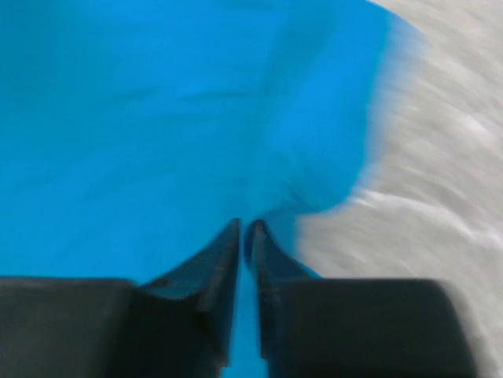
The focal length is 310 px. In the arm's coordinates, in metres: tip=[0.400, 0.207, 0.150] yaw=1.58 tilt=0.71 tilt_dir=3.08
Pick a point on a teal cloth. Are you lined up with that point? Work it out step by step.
Teal cloth: pixel (159, 121)
Where the gripper would land if lowered vertically: (244, 182)
Gap right in the image ≈ -0.072 m
Gap up in the image ≈ 0.056 m
Image right, in the arm's axes = (cos(yaw), sin(yaw)) = (cos(1.58), sin(1.58)) = (-0.009, 1.000)
Image up, in the arm's axes = (-sin(yaw), cos(yaw)) = (-1.000, -0.009)
Move = gap right · image right + gap up · image up = -0.072 · (-0.009, 1.000) + 0.056 · (-1.000, -0.009) = (-0.055, -0.073) m
Target = tip + move = (0.400, 0.207) + (-0.055, -0.073) = (0.345, 0.134) m
Distance to move = √((-0.055)² + (-0.073)²) = 0.091 m
Lined up (within 0.02 m)? 0.091 ≥ 0.02, so no
